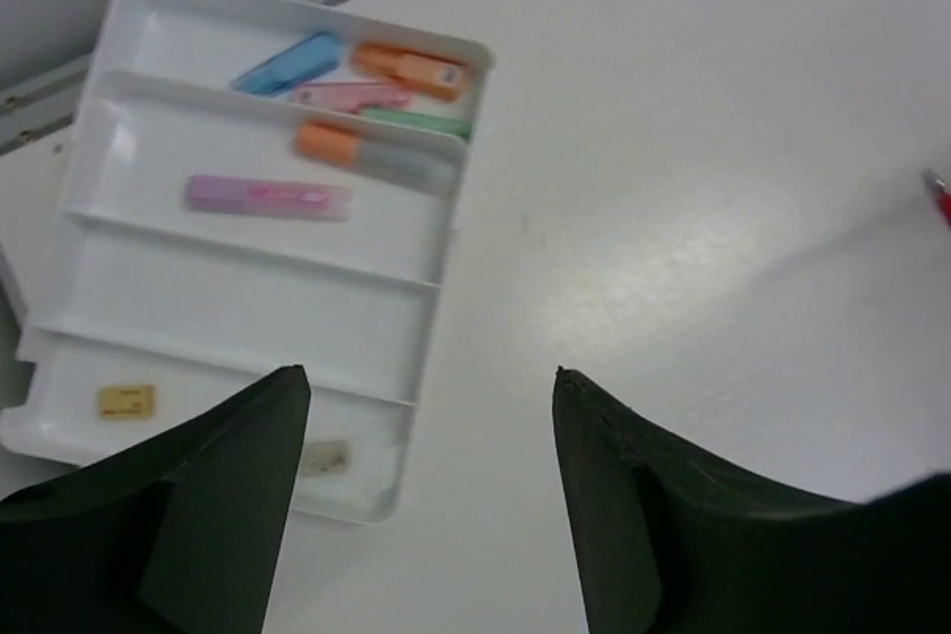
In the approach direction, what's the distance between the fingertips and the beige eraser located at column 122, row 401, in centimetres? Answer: Approximately 14 centimetres.
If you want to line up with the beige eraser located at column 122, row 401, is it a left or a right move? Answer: Confirmed: left.
